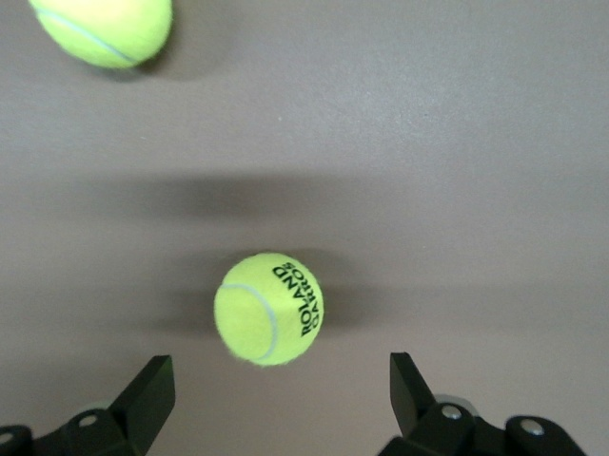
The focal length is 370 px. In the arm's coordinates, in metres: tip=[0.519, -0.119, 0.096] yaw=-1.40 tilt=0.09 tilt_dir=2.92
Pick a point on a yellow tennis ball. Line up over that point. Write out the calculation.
Yellow tennis ball: pixel (110, 33)
Spot straight below the gripper: (288, 322)
Offset right in the image ≈ -0.086 m
Offset up in the image ≈ 0.153 m
Image right, in the arm's axes = (cos(yaw), sin(yaw)) = (cos(-1.40), sin(-1.40)) = (0.170, -0.985)
Image up, in the arm's axes = (-sin(yaw), cos(yaw)) = (0.985, 0.170)
Move = offset right × image right + offset up × image up = -0.086 × (0.170, -0.985) + 0.153 × (0.985, 0.170) = (0.136, 0.111) m
Target = tip + move = (0.519, -0.119) + (0.136, 0.111) = (0.655, -0.008) m
Distance to move = √(0.136² + 0.111²) = 0.176 m
Lined up before moving (within 0.02 m)? 0.176 ≥ 0.02, so no
